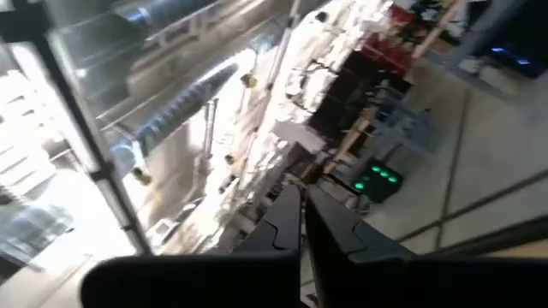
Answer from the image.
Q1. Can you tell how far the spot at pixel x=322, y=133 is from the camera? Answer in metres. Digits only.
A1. 3.76

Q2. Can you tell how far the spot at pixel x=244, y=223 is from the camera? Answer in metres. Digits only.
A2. 4.67

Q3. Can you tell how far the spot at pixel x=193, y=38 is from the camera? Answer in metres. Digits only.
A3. 2.70

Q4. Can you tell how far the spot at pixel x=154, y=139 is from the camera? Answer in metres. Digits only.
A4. 2.82

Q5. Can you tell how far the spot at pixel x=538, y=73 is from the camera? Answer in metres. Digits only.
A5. 2.10

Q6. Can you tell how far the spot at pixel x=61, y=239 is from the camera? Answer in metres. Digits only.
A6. 2.50

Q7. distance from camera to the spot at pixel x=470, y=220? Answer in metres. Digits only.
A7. 1.90

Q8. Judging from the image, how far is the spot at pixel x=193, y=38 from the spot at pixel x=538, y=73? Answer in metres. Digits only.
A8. 2.91

